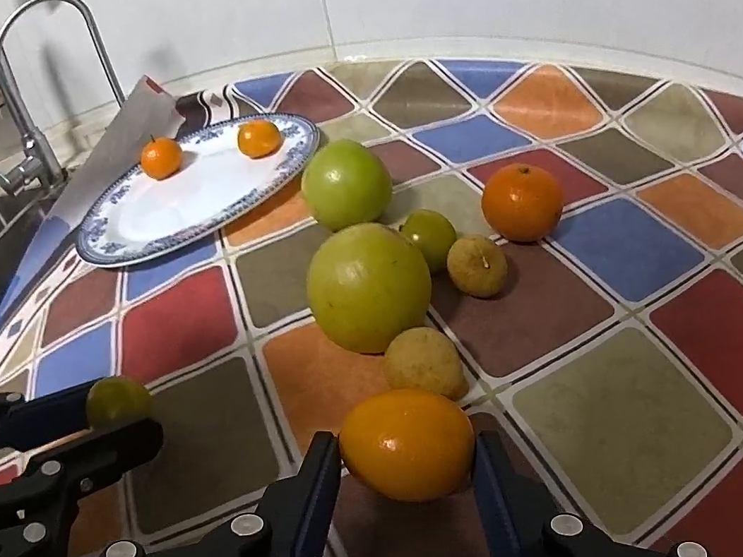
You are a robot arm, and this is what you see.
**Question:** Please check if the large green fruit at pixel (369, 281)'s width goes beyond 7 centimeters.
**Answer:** no

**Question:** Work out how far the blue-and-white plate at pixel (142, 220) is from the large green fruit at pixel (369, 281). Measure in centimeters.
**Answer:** 25.0 centimeters

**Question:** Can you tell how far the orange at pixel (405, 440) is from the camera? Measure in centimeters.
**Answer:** 11.0 centimeters

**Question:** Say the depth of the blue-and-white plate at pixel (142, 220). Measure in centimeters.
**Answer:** 29.4 centimeters

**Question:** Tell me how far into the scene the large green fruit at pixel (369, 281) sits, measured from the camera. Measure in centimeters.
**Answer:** 15.5 centimeters

